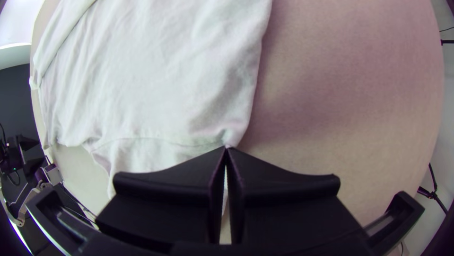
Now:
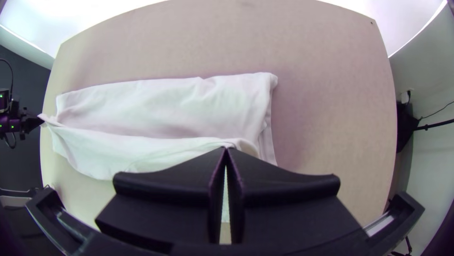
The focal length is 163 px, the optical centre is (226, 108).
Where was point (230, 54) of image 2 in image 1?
out of view
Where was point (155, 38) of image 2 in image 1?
out of view
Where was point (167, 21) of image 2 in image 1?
out of view
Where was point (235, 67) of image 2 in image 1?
out of view
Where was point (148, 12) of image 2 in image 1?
out of view
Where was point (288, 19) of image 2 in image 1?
out of view
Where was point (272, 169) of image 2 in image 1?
on the gripper
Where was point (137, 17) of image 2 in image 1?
out of view
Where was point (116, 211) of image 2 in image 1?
on the gripper
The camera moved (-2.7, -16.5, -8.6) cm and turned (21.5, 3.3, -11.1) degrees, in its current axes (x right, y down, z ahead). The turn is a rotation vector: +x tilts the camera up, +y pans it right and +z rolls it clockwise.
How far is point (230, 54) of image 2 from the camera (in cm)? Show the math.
In image 1: out of view, so can't triangulate
Depth by eye ≈ 25.0 cm
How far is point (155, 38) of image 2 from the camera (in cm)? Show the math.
In image 1: out of view, so can't triangulate
Depth by eye ≈ 28.6 cm
